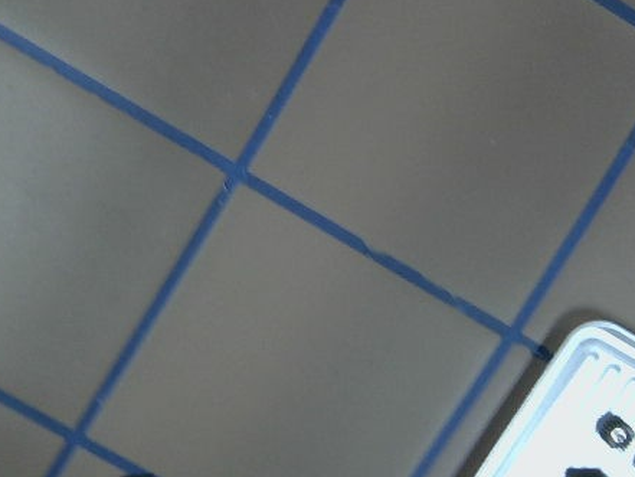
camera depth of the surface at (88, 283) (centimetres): 49
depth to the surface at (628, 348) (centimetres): 50
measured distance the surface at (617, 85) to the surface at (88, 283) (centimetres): 41
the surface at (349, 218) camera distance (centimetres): 49
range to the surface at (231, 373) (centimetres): 50
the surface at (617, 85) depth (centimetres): 48
